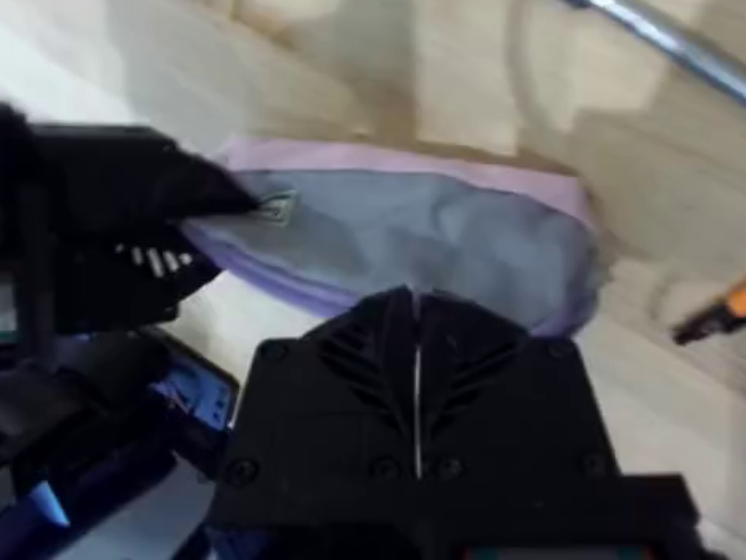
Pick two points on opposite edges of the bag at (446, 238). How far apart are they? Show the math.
True size ≈ 18.8 cm
Opposite edges: (192, 218), (600, 251)
Size in pixels = √((600 − 192)² + (251 − 218)²) = 409 px
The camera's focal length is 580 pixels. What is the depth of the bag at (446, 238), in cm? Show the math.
Distance from the camera = focal length × true size ÷ size in pixels = 580 × 18.8 ÷ 409 = 26.7 cm
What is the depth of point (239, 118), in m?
0.347
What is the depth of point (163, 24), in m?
0.336
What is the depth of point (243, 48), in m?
0.322
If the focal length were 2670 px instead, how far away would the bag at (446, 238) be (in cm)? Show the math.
Distance from the camera = focal length × true size ÷ size in pixels = 2670 × 18.8 ÷ 409 = 122.7 cm
